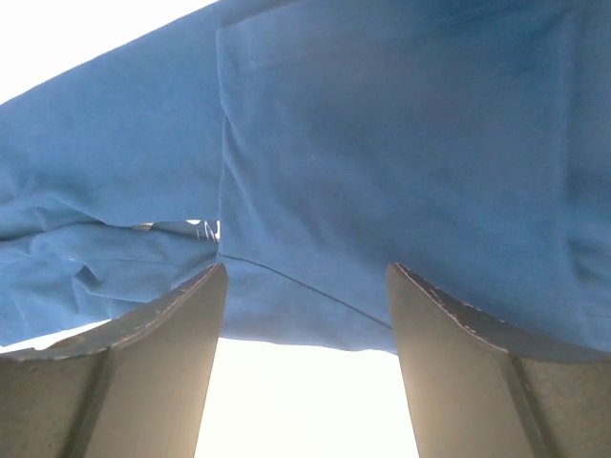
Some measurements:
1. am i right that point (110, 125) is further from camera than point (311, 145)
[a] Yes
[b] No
[a]
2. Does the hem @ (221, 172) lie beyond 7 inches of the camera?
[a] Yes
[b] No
[a]
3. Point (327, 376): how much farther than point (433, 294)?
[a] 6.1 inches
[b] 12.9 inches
[a]
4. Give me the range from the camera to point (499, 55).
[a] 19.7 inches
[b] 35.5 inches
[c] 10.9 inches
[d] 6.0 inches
[d]
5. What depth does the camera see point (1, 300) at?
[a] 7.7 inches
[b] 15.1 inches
[b]
